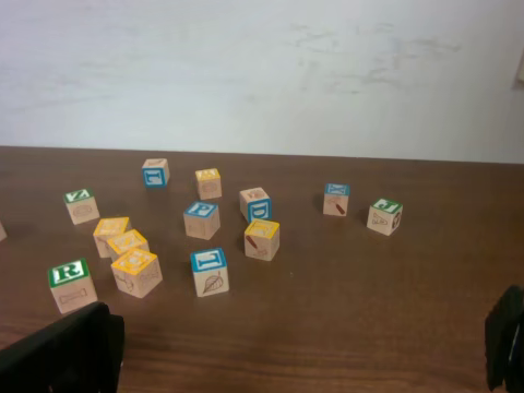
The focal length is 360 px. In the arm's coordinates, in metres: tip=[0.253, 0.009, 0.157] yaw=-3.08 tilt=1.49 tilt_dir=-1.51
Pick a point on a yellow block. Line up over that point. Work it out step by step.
Yellow block: at (261, 228)
Where the gripper would land: below the picture
Offset right in the picture: about -0.026 m
Offset up in the picture: about 0.244 m
Picture right, in the arm's axes = (cos(yaw), sin(yaw)) = (cos(-3.08), sin(-3.08)) = (-0.998, -0.062)
Picture up, in the arm's axes = (-sin(yaw), cos(yaw)) = (0.062, -0.998)
Move = offset right * picture right + offset up * picture up = -0.026 * (-0.998, -0.062) + 0.244 * (0.062, -0.998) = (0.041, -0.242) m
Target = tip + move = (0.253, 0.009) + (0.041, -0.242) = (0.294, -0.233) m
Distance to move = sqrt(0.041^2 + (-0.242)^2) = 0.245 m
Already lined up (within 0.02 m)? 0.245 >= 0.02, so no
